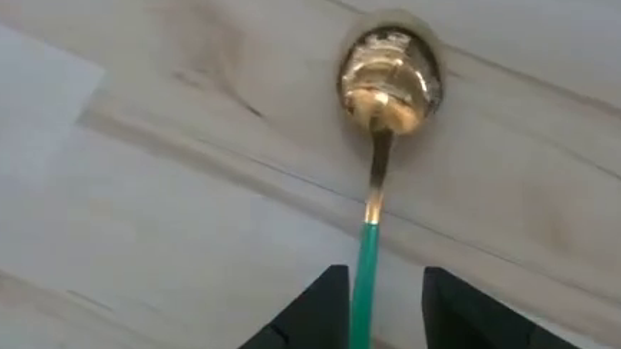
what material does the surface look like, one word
Wood
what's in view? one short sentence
A gold spoon with a green handle on a pale wood-look surface, a plain white patch at the upper left, and the gripper's two black fingers.
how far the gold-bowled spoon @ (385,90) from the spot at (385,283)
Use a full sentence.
distance from the gold-bowled spoon @ (385,90) to the spot at (385,283) is roughly 57 mm
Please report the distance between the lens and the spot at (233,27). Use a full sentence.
The camera's distance to the spot at (233,27) comes out to 168 mm.
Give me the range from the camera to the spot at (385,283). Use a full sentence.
From the viewpoint of this photo, the spot at (385,283) is 132 mm away.
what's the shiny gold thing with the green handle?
a spoon
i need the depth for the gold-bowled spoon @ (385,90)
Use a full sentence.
The depth of the gold-bowled spoon @ (385,90) is 138 mm.
